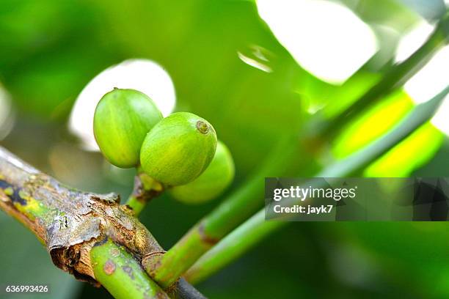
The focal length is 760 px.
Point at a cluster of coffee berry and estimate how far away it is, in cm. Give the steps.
Position in the image: (163, 145)
Opposite edges: (97, 107), (229, 183)
Span in the image = sqrt((229 - 97)^2 + (183 - 107)^2) = 152 px
True span ≈ 2.9 cm
Depth = focal length * true span / span in the image = 760 * 2.9 / 152 = 14.5 cm
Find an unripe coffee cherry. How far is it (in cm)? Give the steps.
Position in the image: (124, 124)
Opposite edges: (114, 164), (132, 89)
Span in the image = sqrt((132 - 114)^2 + (164 - 89)^2) = 77 px
True span ≈ 1.5 cm
Depth = focal length * true span / span in the image = 760 * 1.5 / 77 = 14.8 cm
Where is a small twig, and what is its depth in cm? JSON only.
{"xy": [143, 192], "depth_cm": 15.2}
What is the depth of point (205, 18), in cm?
21.5
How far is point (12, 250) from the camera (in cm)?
20.7
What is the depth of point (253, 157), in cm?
21.1
